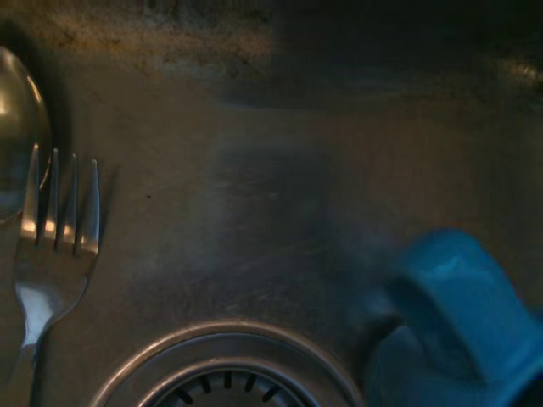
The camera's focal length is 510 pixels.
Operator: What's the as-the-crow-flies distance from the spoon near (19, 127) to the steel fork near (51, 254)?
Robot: 0.048 metres
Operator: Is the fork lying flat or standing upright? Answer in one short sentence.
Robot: The fork is lying flat.
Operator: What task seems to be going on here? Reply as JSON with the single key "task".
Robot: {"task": "clearing or washing dishes in a sink"}
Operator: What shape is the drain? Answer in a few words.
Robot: Round, with a raised rim
